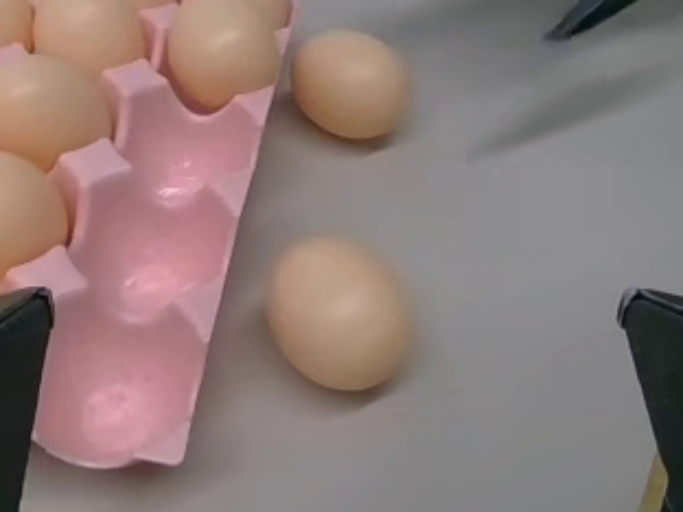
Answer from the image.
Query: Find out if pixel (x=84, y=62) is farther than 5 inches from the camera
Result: yes
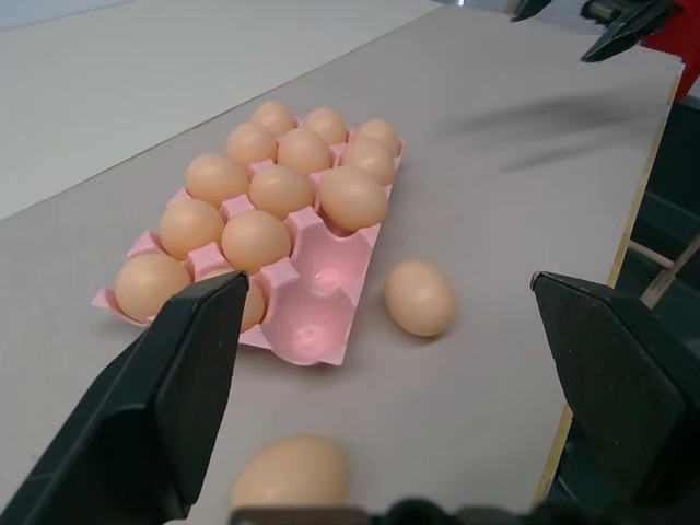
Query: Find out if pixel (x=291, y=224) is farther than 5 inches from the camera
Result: yes
